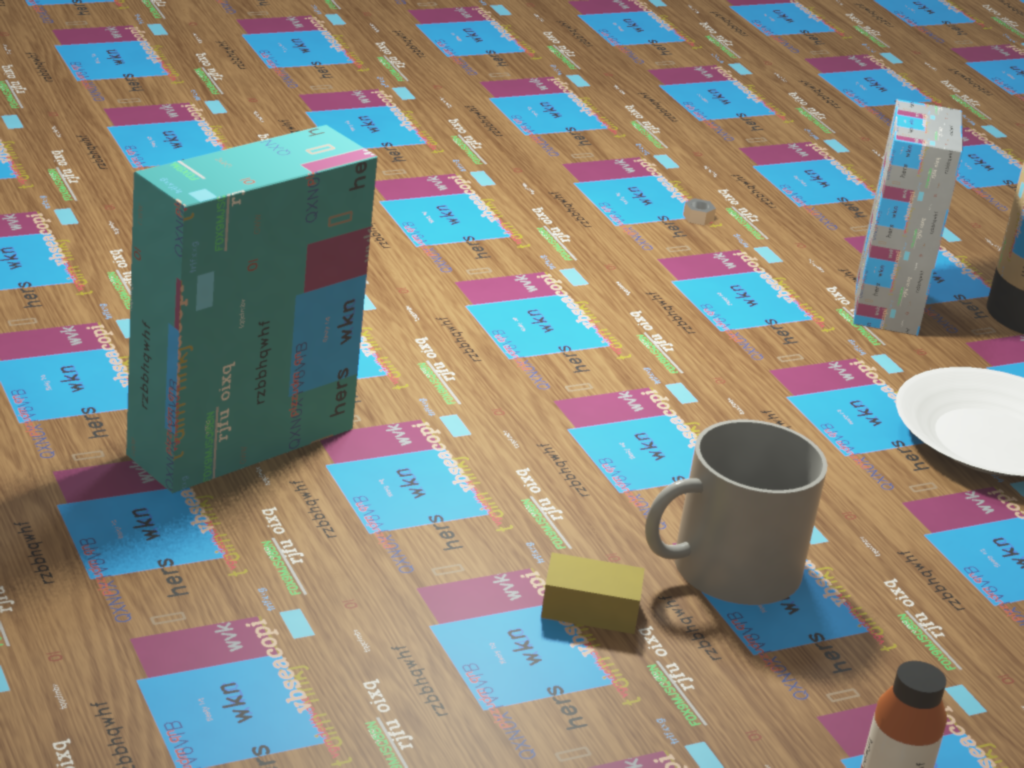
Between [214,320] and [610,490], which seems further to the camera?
[610,490]

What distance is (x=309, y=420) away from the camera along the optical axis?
1569 millimetres

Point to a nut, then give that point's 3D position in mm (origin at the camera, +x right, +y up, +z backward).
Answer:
[699,211], at (174, 160, -1972)

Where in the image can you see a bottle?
(908, 720)

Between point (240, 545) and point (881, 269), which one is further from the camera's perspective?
point (881, 269)

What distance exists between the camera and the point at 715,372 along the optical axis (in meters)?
1.75

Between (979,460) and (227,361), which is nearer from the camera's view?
(227,361)

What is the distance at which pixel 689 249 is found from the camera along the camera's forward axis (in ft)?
6.34

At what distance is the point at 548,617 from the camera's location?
143.1 centimetres

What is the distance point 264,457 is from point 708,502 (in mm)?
333

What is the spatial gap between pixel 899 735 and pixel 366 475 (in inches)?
18.17

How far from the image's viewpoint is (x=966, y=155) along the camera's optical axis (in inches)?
86.29

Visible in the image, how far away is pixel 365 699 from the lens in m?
1.34

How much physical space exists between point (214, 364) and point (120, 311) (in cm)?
27.0

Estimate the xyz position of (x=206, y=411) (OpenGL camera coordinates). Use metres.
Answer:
(-0.214, -0.019, -1.491)

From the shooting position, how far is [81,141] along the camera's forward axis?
1979 mm

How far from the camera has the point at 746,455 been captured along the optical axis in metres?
1.51

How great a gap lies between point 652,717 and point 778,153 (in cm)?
92.0

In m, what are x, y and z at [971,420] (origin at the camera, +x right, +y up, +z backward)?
(0.371, -0.030, -1.718)
